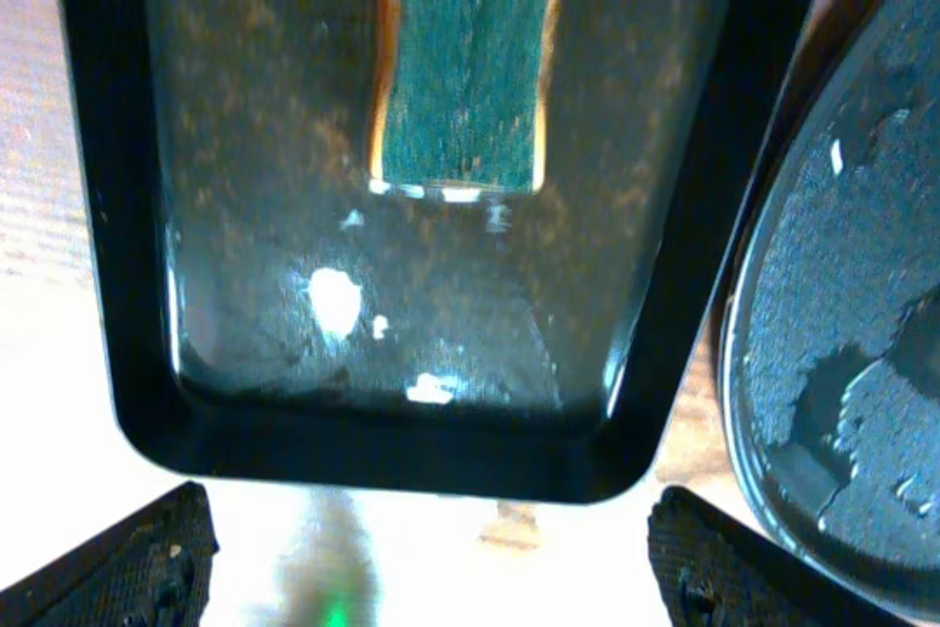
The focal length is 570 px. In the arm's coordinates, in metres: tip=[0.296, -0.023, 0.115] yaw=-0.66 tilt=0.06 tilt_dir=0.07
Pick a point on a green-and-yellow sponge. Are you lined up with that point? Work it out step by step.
Green-and-yellow sponge: pixel (460, 96)
Going straight down, the gripper lands at: (415, 270)
Gap right in the picture ≈ 0.012 m
Gap up in the picture ≈ 0.061 m
Picture right, in the arm's axes = (cos(yaw), sin(yaw)) = (cos(-0.66), sin(-0.66)) = (0.790, -0.613)
Picture up, in the arm's axes = (-sin(yaw), cos(yaw)) = (0.613, 0.790)
Move = gap right × picture right + gap up × picture up = 0.012 × (0.790, -0.613) + 0.061 × (0.613, 0.790) = (0.047, 0.041) m
New position = tip + move = (0.296, -0.023) + (0.047, 0.041) = (0.343, 0.018) m
Length of the move = √(0.047² + 0.041²) = 0.062 m
Lined up (within 0.02 m)? 0.062 ≥ 0.02, so no
